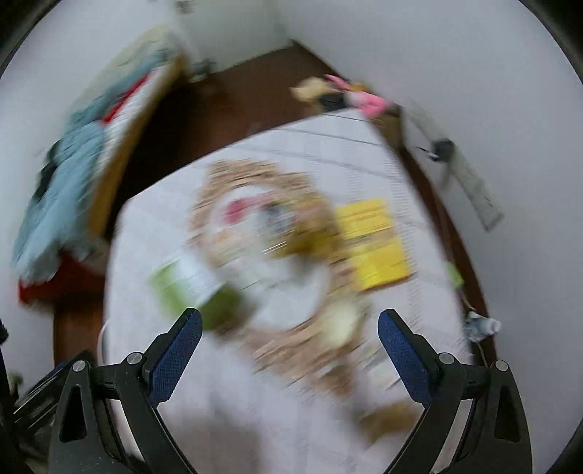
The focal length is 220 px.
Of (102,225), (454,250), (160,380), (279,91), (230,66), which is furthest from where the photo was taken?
(230,66)

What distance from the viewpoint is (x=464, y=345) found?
0.176 m

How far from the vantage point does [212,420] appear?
8.41 inches

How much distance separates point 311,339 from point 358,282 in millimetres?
79

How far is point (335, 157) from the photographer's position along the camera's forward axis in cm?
31.1

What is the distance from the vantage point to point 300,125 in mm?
350

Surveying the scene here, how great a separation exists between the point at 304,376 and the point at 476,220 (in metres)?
0.576

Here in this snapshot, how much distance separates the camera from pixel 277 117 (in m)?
1.074

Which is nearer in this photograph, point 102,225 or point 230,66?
point 102,225

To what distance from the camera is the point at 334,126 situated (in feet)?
1.103

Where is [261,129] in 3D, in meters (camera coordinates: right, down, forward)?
(-0.151, -0.617, 1.060)

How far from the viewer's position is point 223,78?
62.69 inches

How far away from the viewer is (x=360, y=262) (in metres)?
0.234

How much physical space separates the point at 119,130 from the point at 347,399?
1.248 meters

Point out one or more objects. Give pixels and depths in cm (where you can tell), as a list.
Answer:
- tray [270, 255]
- yellow packet [375, 241]: 23.7 cm
- can [193, 288]: 21.9 cm

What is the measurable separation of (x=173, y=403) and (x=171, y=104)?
2383mm

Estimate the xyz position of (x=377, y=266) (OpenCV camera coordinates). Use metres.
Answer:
(0.093, 0.020, 0.227)

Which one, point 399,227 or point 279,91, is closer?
point 399,227
